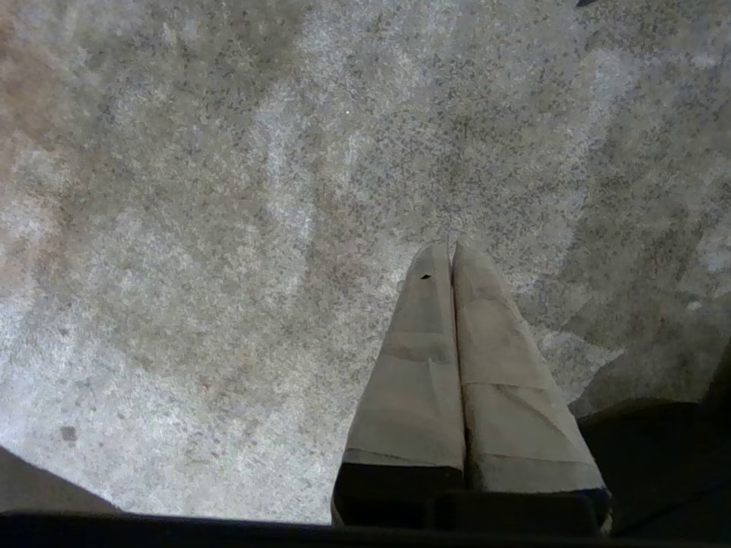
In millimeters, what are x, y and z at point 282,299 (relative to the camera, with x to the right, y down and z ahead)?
(-78, 24, 474)

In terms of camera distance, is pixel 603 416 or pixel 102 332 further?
pixel 102 332

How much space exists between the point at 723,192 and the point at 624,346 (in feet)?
0.522

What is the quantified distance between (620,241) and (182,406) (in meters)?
0.468

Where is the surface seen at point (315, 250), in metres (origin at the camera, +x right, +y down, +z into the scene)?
(-0.044, -0.021, 0.451)

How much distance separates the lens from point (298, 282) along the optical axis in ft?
1.528

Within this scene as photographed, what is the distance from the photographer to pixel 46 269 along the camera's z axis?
0.497 metres

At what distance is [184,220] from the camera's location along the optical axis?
18.00 inches

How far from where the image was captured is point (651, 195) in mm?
395

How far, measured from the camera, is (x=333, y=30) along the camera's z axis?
38.2cm

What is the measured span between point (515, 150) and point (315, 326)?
244 millimetres

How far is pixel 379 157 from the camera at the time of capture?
16.28 inches

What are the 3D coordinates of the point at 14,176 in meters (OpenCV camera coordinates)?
(-0.313, -0.087, 0.465)

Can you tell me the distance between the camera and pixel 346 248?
17.61 inches

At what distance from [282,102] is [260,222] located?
105 millimetres

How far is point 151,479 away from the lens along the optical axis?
58.5cm

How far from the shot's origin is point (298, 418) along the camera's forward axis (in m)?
0.524

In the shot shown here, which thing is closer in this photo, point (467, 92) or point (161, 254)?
point (467, 92)

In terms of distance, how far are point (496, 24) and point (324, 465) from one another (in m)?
0.461

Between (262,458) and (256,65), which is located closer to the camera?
(256,65)

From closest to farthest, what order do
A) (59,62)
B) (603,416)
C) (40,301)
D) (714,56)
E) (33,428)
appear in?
(714,56)
(59,62)
(603,416)
(40,301)
(33,428)

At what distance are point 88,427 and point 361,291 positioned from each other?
0.357 metres

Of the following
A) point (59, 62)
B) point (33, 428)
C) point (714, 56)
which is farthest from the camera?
point (33, 428)
